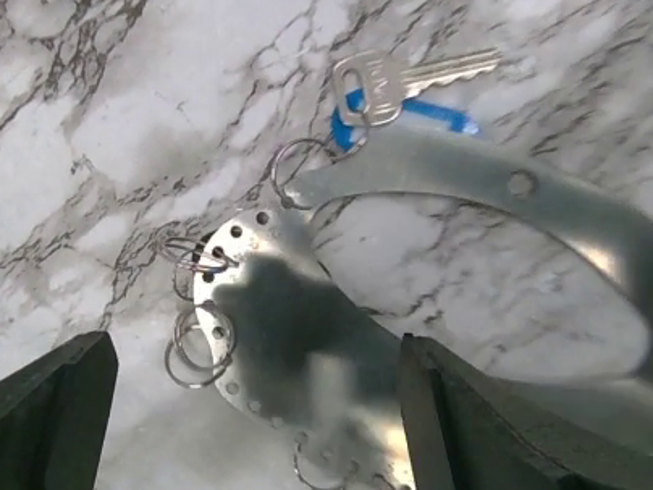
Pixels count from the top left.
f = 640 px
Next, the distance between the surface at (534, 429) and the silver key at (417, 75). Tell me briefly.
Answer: Approximately 14.3 cm.
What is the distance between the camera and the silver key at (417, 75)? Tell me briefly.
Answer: Approximately 21.0 cm.
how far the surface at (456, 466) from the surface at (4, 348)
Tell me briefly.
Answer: 18.6 cm
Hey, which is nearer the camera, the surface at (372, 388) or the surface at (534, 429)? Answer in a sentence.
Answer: The nearer one is the surface at (534, 429).
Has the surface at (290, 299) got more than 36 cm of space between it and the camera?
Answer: No.
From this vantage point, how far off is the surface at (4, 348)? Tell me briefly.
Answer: Somewhere near 22.6 cm.
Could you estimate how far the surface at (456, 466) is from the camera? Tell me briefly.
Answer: Roughly 10.4 cm.
